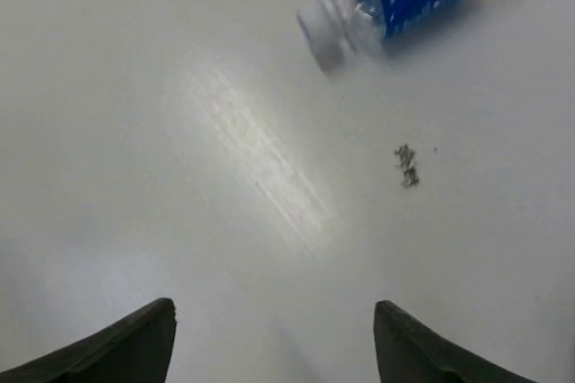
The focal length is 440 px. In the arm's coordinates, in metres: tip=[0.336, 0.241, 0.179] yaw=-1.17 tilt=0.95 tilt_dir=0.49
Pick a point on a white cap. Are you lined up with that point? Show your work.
White cap: pixel (318, 17)
Going straight down, the gripper lands at: (311, 297)
Error right in the image ~ 0.007 m
Error up in the image ~ 0.184 m
Image right, in the arm's axes = (cos(yaw), sin(yaw)) = (cos(-1.17), sin(-1.17)) = (0.390, -0.921)
Image up, in the arm's axes = (-sin(yaw), cos(yaw)) = (0.921, 0.390)
Move = error right * image right + error up * image up = 0.007 * (0.390, -0.921) + 0.184 * (0.921, 0.390) = (0.172, 0.065) m
Goal = tip + move = (0.336, 0.241) + (0.172, 0.065) = (0.508, 0.306) m
Distance to move = sqrt(0.172**2 + 0.065**2) = 0.184 m
Lined up (within 0.02 m)? 0.184 >= 0.02, so no
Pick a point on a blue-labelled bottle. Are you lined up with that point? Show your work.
Blue-labelled bottle: pixel (361, 15)
Going straight down, the gripper lands at: (311, 297)
Error right in the image ~ 0.036 m
Error up in the image ~ 0.200 m
Image right, in the arm's axes = (cos(yaw), sin(yaw)) = (cos(-1.17), sin(-1.17)) = (0.390, -0.921)
Image up, in the arm's axes = (-sin(yaw), cos(yaw)) = (0.921, 0.390)
Move = error right * image right + error up * image up = 0.036 * (0.390, -0.921) + 0.200 * (0.921, 0.390) = (0.198, 0.045) m
Goal = tip + move = (0.336, 0.241) + (0.198, 0.045) = (0.534, 0.286) m
Distance to move = sqrt(0.198**2 + 0.045**2) = 0.203 m
Lined up (within 0.02 m)? 0.203 >= 0.02, so no
